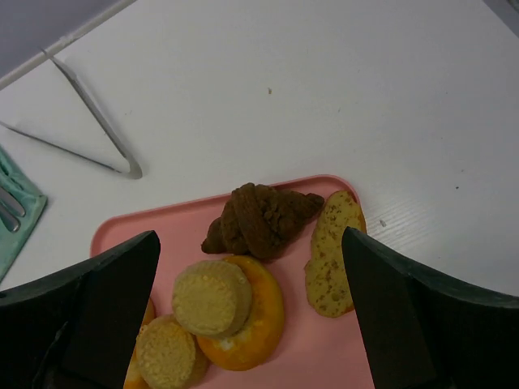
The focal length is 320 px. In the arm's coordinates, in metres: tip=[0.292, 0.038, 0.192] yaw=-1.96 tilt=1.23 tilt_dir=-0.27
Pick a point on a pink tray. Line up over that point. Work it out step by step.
Pink tray: pixel (319, 352)
Spot straight below the gripper: (311, 271)
Offset right in the picture ~ 0.000 m
Offset up in the picture ~ -0.068 m
Picture right, in the arm's axes = (cos(yaw), sin(yaw)) = (cos(-1.96), sin(-1.96)) = (-0.379, -0.925)
Picture up, in the arm's axes = (-sin(yaw), cos(yaw)) = (0.925, -0.379)
Move = offset right * picture right + offset up * picture up = 0.000 * (-0.379, -0.925) + (-0.068) * (0.925, -0.379) = (-0.063, 0.026) m
Target = tip + move = (0.292, 0.038) + (-0.063, 0.026) = (0.229, 0.064) m
Distance to move = sqrt((-0.063)**2 + 0.026**2) = 0.068 m
Lined up already (within 0.02 m)? 0.068 >= 0.02, so no
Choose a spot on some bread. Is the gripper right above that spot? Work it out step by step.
Bread: pixel (328, 295)
Spot straight below the gripper: (311, 271)
Offset right in the picture ~ 0.015 m
Offset up in the picture ~ -0.022 m
Picture right, in the arm's axes = (cos(yaw), sin(yaw)) = (cos(-1.96), sin(-1.96)) = (-0.379, -0.925)
Picture up, in the arm's axes = (-sin(yaw), cos(yaw)) = (0.925, -0.379)
Move = offset right * picture right + offset up * picture up = 0.015 * (-0.379, -0.925) + (-0.022) * (0.925, -0.379) = (-0.026, -0.006) m
Target = tip + move = (0.292, 0.038) + (-0.026, -0.006) = (0.266, 0.032) m
Distance to move = sqrt((-0.026)**2 + (-0.006)**2) = 0.027 m
Lined up (within 0.02 m)? 0.027 >= 0.02, so no
